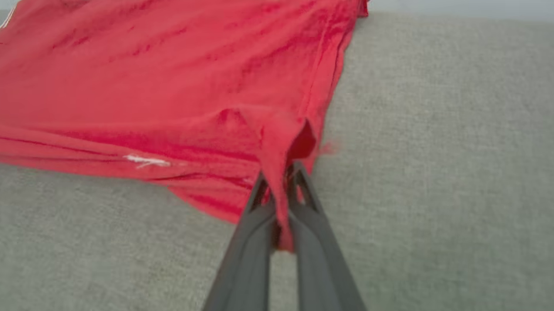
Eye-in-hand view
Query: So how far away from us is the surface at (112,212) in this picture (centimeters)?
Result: I'd estimate 16.5 centimeters.
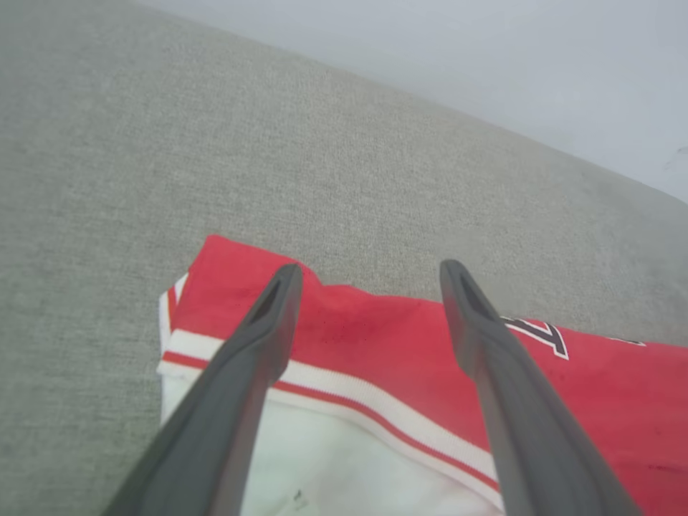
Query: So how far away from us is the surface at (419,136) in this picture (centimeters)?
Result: I'd estimate 31.2 centimeters.
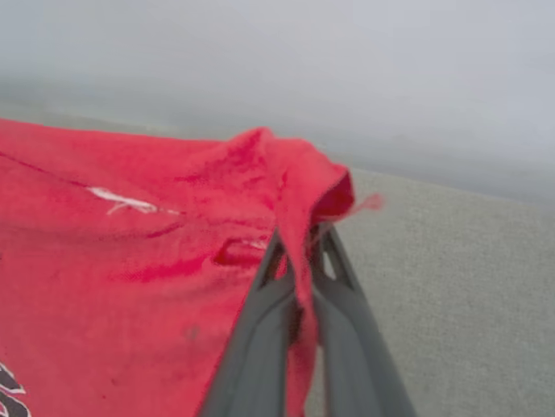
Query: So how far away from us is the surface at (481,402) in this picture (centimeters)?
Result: I'd estimate 26.8 centimeters.
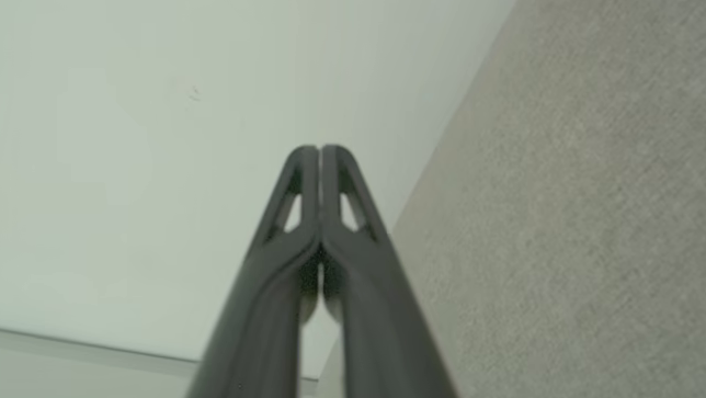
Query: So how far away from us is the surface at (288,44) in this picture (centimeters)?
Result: I'd estimate 60.8 centimeters.
